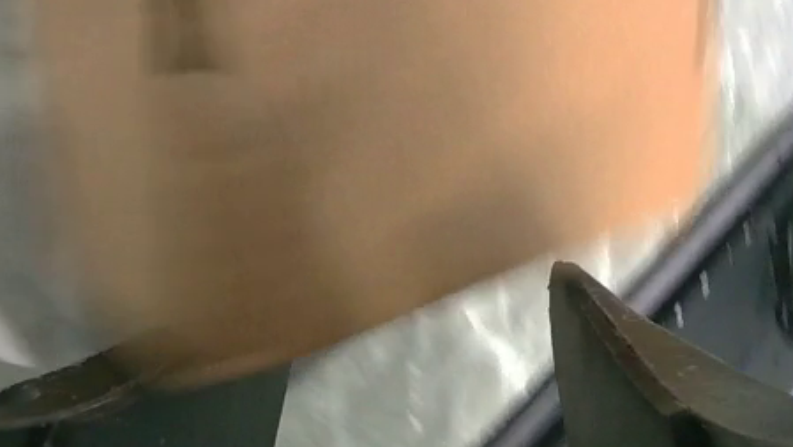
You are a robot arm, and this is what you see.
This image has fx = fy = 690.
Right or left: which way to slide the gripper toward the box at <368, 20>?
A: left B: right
A
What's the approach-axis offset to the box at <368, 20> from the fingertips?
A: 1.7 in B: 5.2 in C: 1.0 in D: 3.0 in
A
